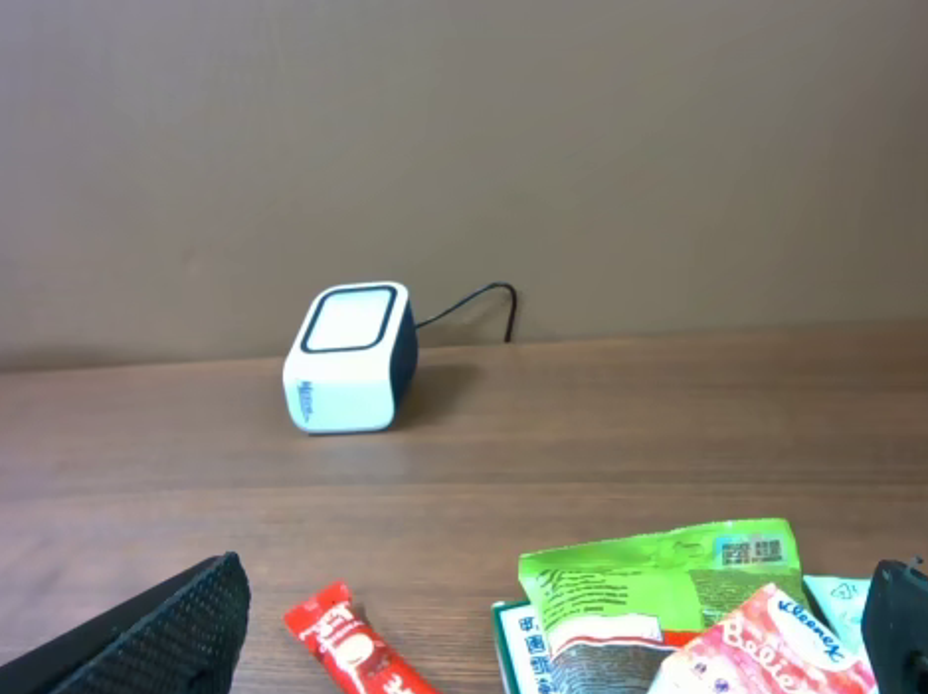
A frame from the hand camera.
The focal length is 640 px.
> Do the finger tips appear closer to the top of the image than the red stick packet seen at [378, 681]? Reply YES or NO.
YES.
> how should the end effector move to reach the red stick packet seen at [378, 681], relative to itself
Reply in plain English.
Head 0.079 m left, 0.179 m down and 0.125 m forward.
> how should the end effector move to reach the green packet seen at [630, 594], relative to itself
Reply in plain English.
Head 0.031 m right, 0.138 m down and 0.137 m forward.
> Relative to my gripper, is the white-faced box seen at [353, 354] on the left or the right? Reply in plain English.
The white-faced box? left.
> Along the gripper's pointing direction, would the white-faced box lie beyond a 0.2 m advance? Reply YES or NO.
YES
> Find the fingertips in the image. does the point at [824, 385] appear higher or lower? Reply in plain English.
In the image, the point at [824, 385] appears higher than the fingertips.
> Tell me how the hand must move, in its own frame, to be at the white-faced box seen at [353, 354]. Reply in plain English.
The fingertips will meet the white-faced box seen at [353, 354] after a gripper-frame move of 0.162 m left, 0.139 m down and 0.385 m forward.
